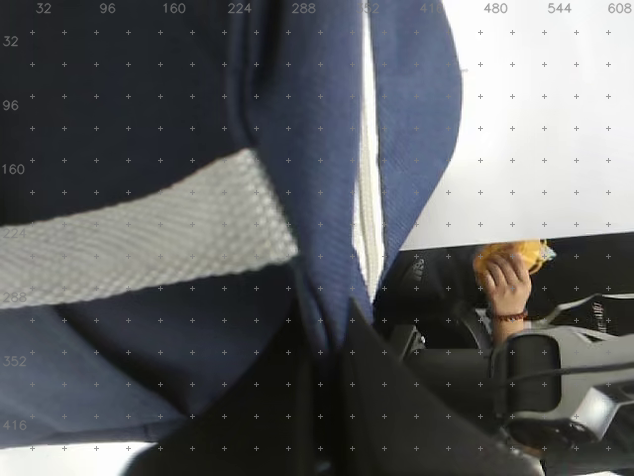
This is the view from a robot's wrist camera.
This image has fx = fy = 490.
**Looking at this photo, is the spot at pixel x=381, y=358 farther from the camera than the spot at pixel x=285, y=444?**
yes

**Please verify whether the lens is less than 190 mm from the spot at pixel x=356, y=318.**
yes

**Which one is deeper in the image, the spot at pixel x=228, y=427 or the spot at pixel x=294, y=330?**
the spot at pixel x=294, y=330

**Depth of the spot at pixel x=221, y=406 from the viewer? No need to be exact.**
71 mm

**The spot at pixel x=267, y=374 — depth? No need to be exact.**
81 mm

